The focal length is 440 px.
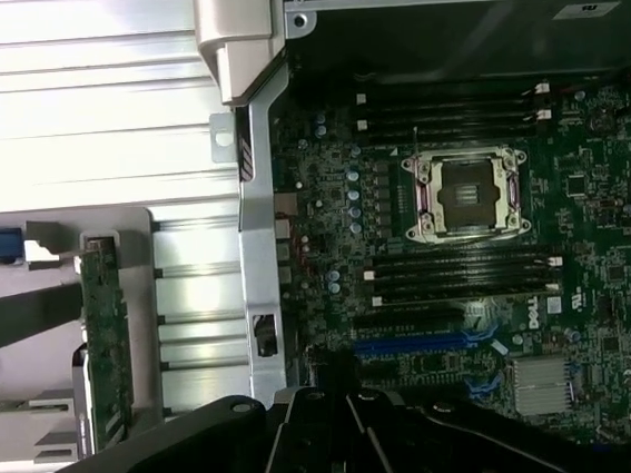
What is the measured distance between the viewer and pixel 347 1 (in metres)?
0.201

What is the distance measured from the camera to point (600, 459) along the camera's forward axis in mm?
80

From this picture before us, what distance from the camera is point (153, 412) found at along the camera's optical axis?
36.3cm

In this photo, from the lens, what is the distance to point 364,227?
0.352 meters

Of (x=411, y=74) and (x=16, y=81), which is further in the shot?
(x=16, y=81)

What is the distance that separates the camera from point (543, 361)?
0.349 m

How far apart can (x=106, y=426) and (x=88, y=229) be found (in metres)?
0.157

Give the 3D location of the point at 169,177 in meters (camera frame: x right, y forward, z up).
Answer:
(-0.122, 0.365, 0.049)

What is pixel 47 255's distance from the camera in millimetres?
241

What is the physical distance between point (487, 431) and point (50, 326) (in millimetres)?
324

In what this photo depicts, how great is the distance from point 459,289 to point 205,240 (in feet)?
0.694

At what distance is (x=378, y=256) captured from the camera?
350 millimetres

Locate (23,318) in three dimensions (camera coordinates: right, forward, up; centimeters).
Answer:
(-19.2, 28.1, -5.4)

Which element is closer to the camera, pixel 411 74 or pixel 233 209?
pixel 411 74

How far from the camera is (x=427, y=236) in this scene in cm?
35.3

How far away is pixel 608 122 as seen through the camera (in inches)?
13.96

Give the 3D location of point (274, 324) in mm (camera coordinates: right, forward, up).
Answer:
(-19, 203, -41)

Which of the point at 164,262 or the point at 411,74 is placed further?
the point at 164,262

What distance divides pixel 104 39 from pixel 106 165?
105 millimetres

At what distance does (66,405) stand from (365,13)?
349mm
